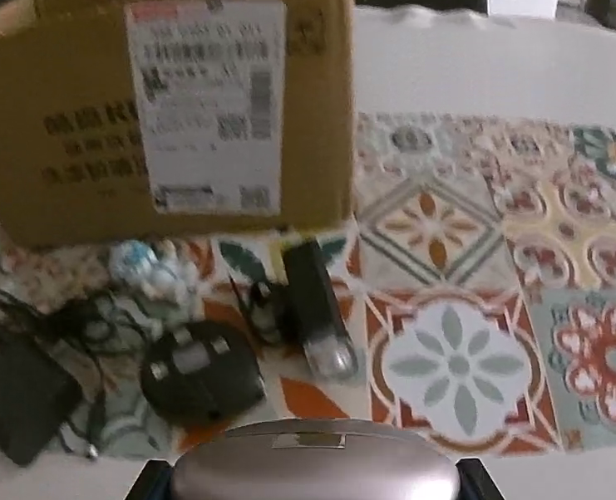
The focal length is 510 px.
Q: The black stick-shaped gadget at [317, 306] further away than the spot at pixel [408, 194]? Reply YES or NO.
A: NO
Q: How far into the scene is the smooth silver oval case at [313, 496], counting from the camera?
A: 8.8cm
Q: Which one is less deep in the scene, the spot at pixel [340, 335] or the small white-blue toy at [153, 269]?
A: the spot at pixel [340, 335]
Q: Could you check which is nearer to the camera, the black adapter at [32, 404] or the spot at pixel [89, 192]?
A: the black adapter at [32, 404]
Q: Camera-to-spot at pixel [105, 324] range?
A: 25.2cm
Q: For this image, determine the depth of the spot at pixel [22, 87].
A: 23.4cm
Q: Find the distance between the spot at pixel [345, 88] and the camera.
A: 24.7cm
Q: How much is the distance from the small white-blue toy at [153, 269] to the spot at pixel [105, 324]?
A: 4.1cm
